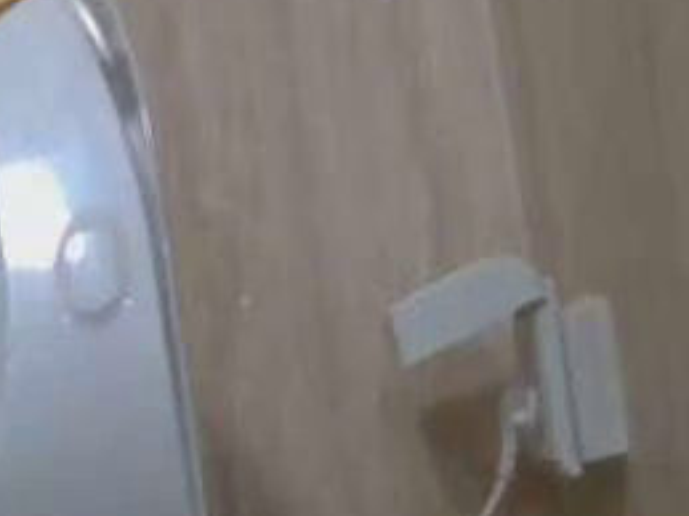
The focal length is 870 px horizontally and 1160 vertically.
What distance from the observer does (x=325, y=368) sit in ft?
2.473

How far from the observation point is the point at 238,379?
0.749 meters

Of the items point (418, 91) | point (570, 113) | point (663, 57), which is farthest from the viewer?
point (418, 91)

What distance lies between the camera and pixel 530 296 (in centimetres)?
63.6

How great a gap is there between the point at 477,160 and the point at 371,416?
18.9 centimetres

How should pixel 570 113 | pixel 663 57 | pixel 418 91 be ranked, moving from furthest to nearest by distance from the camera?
pixel 418 91, pixel 570 113, pixel 663 57

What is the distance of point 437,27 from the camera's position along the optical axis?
792 millimetres

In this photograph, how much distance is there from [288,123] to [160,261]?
0.380 metres

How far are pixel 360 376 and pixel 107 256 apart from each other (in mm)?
374

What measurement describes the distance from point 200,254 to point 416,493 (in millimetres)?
243

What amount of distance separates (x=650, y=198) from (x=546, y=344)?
13.1cm

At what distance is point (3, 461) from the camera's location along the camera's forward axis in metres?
0.381

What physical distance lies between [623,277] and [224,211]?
1.114 feet

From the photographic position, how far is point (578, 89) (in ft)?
2.036

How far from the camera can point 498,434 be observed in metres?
0.752

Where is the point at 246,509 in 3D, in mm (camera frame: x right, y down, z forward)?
(-87, 164, 737)

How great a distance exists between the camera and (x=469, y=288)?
63.9cm

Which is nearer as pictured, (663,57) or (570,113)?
(663,57)

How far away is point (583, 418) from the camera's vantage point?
626mm

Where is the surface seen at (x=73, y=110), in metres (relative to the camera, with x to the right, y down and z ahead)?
(-0.148, -0.061, 0.452)

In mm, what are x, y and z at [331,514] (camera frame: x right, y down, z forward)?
(-14, 166, 740)
